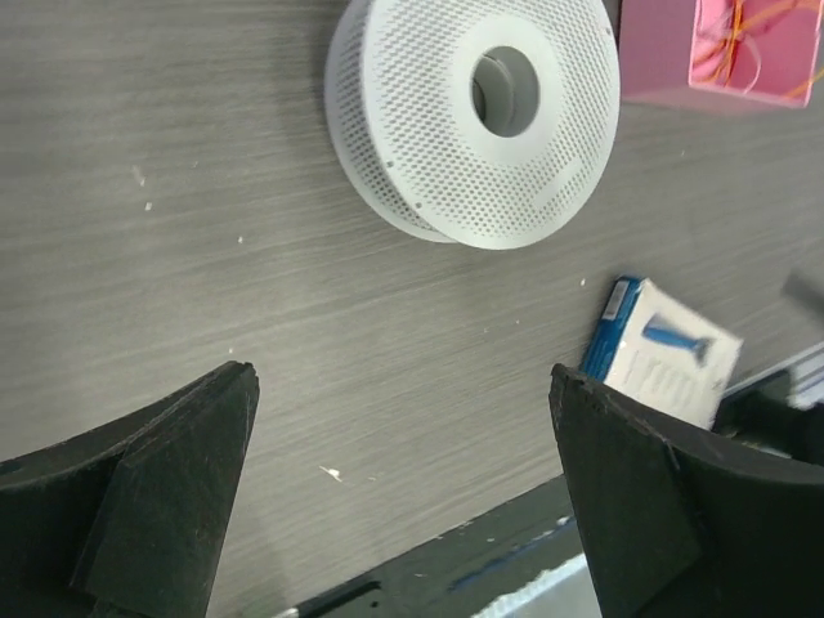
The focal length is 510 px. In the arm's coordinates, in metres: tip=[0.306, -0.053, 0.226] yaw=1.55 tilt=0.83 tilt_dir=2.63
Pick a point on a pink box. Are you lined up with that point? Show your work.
Pink box: pixel (662, 39)
Going straight down, the gripper lands at: (256, 290)
Offset right in the image ≈ 0.307 m
Offset up in the image ≈ 0.188 m
Image right, in the arm's axes = (cos(yaw), sin(yaw)) = (cos(1.55), sin(1.55)) = (0.021, 1.000)
Image up, in the arm's axes = (-sin(yaw), cos(yaw)) = (-1.000, 0.021)
Move = offset right * image right + offset up * image up = 0.307 * (0.021, 1.000) + 0.188 * (-1.000, 0.021) = (-0.182, 0.311) m
New position = tip + move = (0.306, -0.053) + (-0.182, 0.311) = (0.124, 0.258) m
Length of the move = sqrt((-0.182)^2 + 0.311^2) = 0.360 m
Lined up (within 0.02 m)? 0.360 >= 0.02, so no
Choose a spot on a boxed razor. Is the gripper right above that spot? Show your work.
Boxed razor: pixel (657, 350)
Going straight down, the gripper lands at: (256, 290)
Offset right in the image ≈ 0.366 m
Offset up in the image ≈ -0.075 m
Image right, in the arm's axes = (cos(yaw), sin(yaw)) = (cos(1.55), sin(1.55)) = (0.021, 1.000)
Image up, in the arm's axes = (-sin(yaw), cos(yaw)) = (-1.000, 0.021)
Move = offset right * image right + offset up * image up = 0.366 * (0.021, 1.000) + (-0.075) * (-1.000, 0.021) = (0.083, 0.364) m
New position = tip + move = (0.306, -0.053) + (0.083, 0.364) = (0.389, 0.311) m
Length of the move = sqrt(0.083^2 + 0.364^2) = 0.373 m
Lined up (within 0.02 m)? 0.373 >= 0.02, so no
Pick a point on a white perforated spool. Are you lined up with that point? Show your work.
White perforated spool: pixel (493, 192)
Going straight down, the gripper lands at: (256, 290)
Offset right in the image ≈ 0.138 m
Offset up in the image ≈ 0.064 m
Image right, in the arm's axes = (cos(yaw), sin(yaw)) = (cos(1.55), sin(1.55)) = (0.021, 1.000)
Image up, in the arm's axes = (-sin(yaw), cos(yaw)) = (-1.000, 0.021)
Move = offset right * image right + offset up * image up = 0.138 * (0.021, 1.000) + 0.064 * (-1.000, 0.021) = (-0.061, 0.139) m
New position = tip + move = (0.306, -0.053) + (-0.061, 0.139) = (0.245, 0.086) m
Length of the move = sqrt((-0.061)^2 + 0.139^2) = 0.152 m
Lined up (within 0.02 m)? 0.152 >= 0.02, so no
